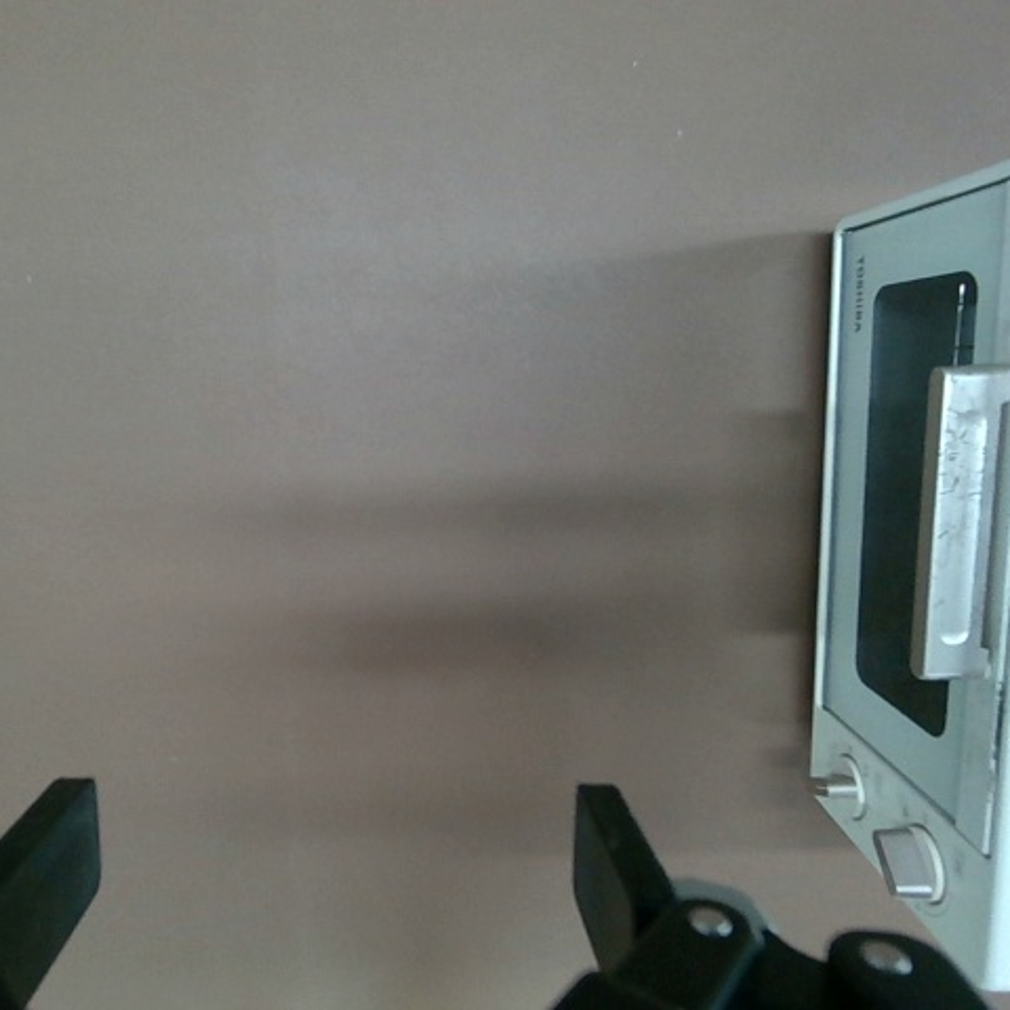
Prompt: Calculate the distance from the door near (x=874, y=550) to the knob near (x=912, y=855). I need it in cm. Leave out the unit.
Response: 15.8

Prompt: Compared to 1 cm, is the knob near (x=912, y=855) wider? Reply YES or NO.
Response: YES

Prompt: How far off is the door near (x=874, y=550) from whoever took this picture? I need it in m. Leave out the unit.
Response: 0.450

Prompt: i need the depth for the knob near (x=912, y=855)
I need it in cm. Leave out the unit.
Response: 40.3

